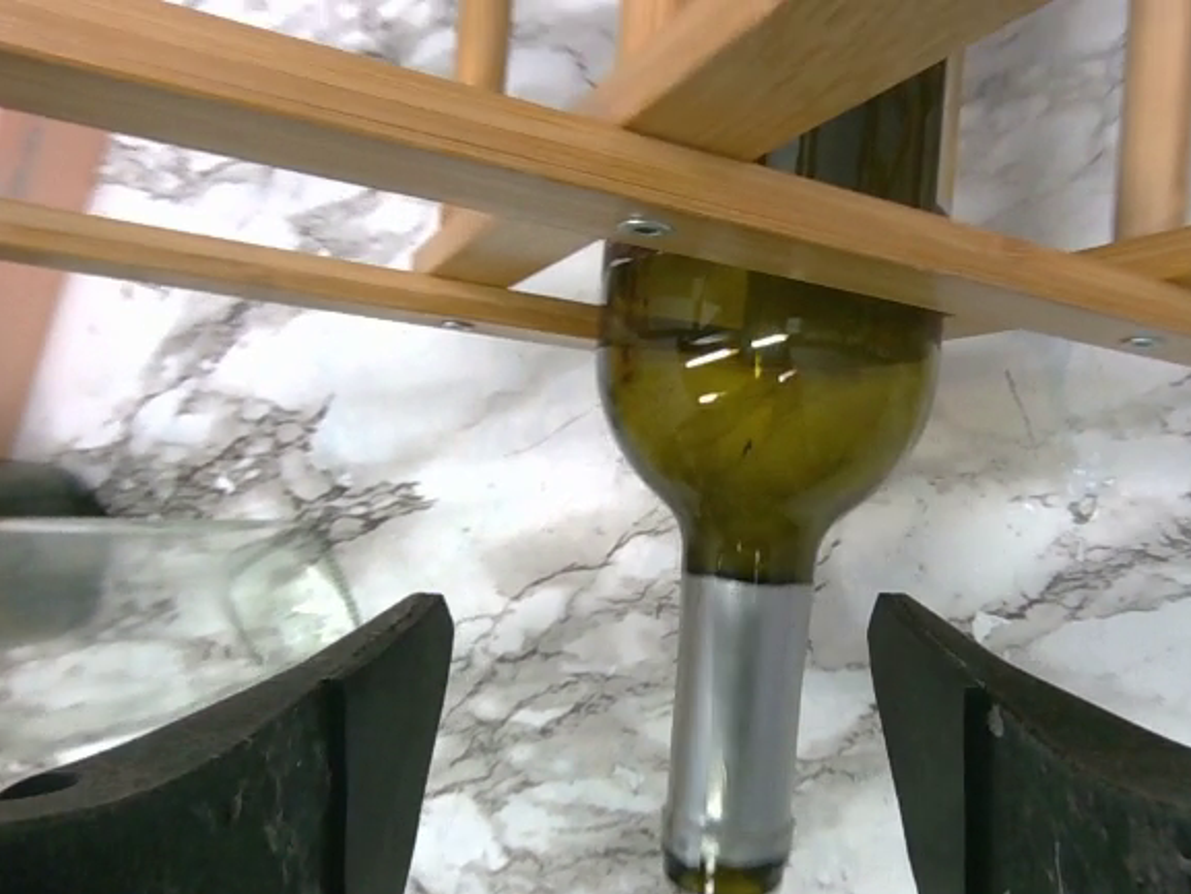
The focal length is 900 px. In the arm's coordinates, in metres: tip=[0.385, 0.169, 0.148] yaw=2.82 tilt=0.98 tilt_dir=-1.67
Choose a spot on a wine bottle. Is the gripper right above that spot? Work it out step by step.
Wine bottle: pixel (770, 411)
Where the gripper would land: (726, 605)
Offset right in the picture: about 0.013 m
Offset up in the picture: about 0.037 m
Picture right, in the arm's axes = (cos(yaw), sin(yaw)) = (cos(2.82), sin(2.82)) = (-0.949, 0.316)
Picture up, in the arm's axes = (-sin(yaw), cos(yaw)) = (-0.316, -0.949)
Move = offset right * picture right + offset up * picture up = 0.013 * (-0.949, 0.316) + 0.037 * (-0.316, -0.949) = (-0.024, -0.031) m
Goal = tip + move = (0.385, 0.169) + (-0.024, -0.031) = (0.361, 0.138) m
Length of the move = sqrt((-0.024)^2 + (-0.031)^2) = 0.039 m
Lined up (within 0.02 m)? 0.039 >= 0.02, so no
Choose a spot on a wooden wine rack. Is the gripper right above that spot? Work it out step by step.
Wooden wine rack: pixel (434, 153)
Where the gripper would land: (726, 605)
Offset right in the picture: about -0.007 m
Offset up in the picture: about 0.056 m
Picture right, in the arm's axes = (cos(yaw), sin(yaw)) = (cos(2.82), sin(2.82)) = (-0.949, 0.316)
Picture up, in the arm's axes = (-sin(yaw), cos(yaw)) = (-0.316, -0.949)
Move = offset right * picture right + offset up * picture up = -0.007 * (-0.949, 0.316) + 0.056 * (-0.316, -0.949) = (-0.011, -0.055) m
Goal = tip + move = (0.385, 0.169) + (-0.011, -0.055) = (0.374, 0.114) m
Length of the move = sqrt((-0.011)^2 + (-0.055)^2) = 0.056 m
Lined up (within 0.02 m)? 0.056 >= 0.02, so no
